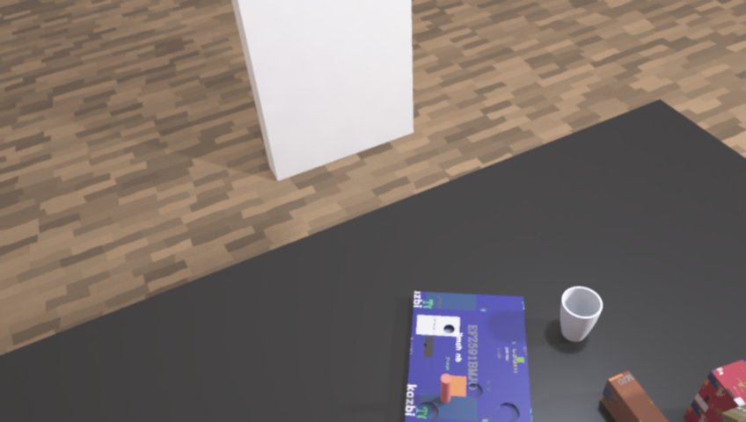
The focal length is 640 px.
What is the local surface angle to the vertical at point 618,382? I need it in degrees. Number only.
89
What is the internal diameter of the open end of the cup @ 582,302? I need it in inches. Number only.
2
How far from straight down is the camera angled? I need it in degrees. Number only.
45
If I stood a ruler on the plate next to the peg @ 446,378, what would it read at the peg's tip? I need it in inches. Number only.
2
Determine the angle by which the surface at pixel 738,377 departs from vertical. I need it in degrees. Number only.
90
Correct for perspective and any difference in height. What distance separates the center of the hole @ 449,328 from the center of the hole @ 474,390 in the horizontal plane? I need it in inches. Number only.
4
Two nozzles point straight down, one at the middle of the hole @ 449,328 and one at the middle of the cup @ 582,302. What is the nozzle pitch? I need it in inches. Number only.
7
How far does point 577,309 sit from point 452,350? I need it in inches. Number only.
7
